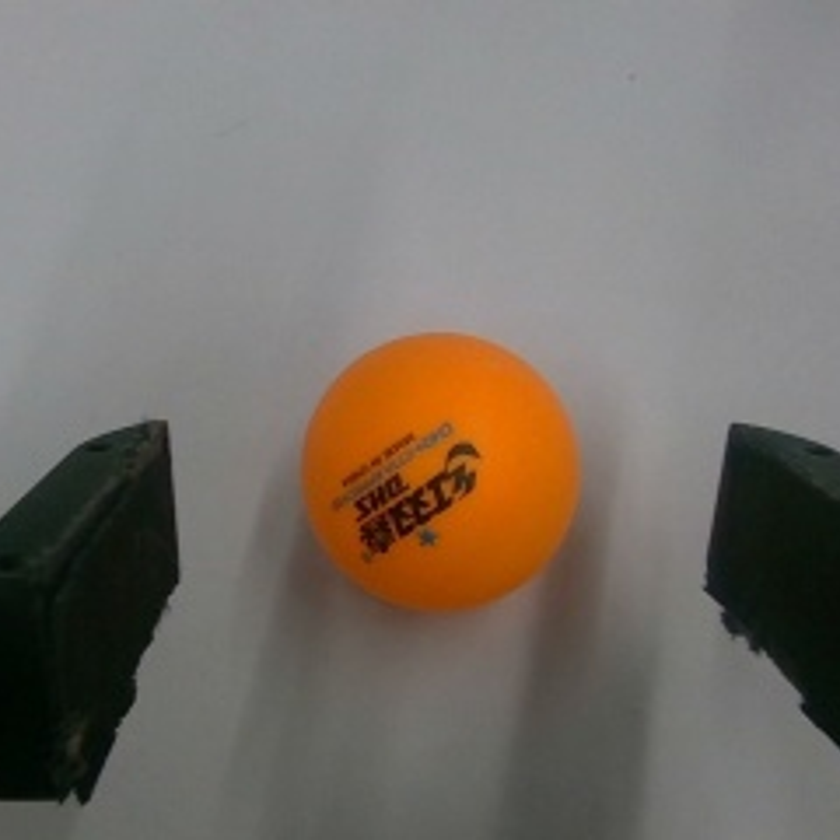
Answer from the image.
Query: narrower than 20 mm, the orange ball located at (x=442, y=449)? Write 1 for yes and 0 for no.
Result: 0
